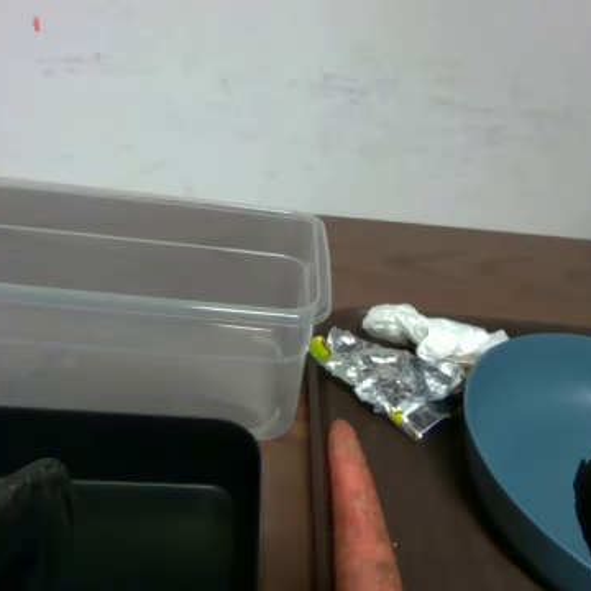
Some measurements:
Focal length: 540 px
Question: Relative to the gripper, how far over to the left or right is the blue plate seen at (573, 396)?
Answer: 0.169 m to the right

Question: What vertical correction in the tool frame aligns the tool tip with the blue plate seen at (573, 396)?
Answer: 0.150 m down

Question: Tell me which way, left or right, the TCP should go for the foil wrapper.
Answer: right

